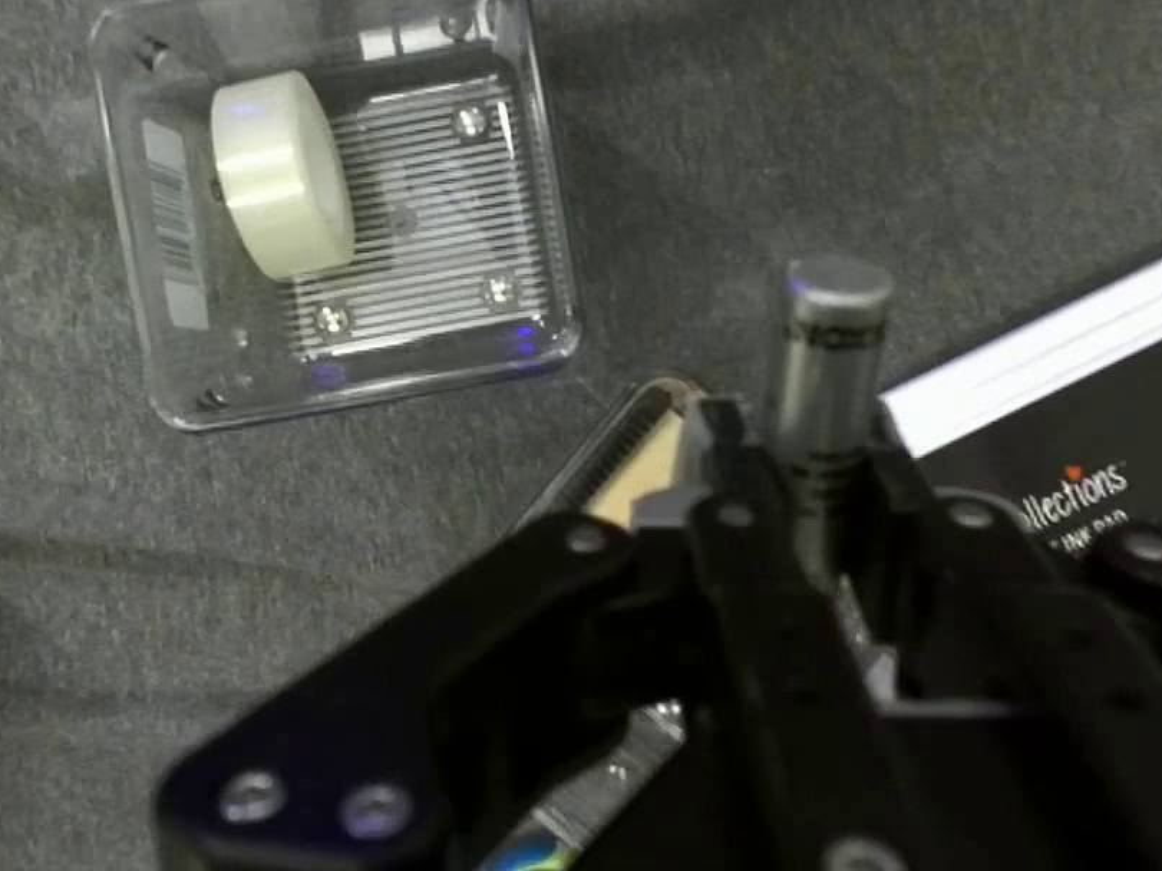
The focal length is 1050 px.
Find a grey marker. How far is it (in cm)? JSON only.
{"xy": [835, 287], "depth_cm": 14.3}
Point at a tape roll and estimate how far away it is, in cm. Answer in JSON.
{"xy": [274, 141], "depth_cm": 26.9}
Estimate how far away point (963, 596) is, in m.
0.117
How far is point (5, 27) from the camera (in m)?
0.319
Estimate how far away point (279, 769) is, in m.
0.086
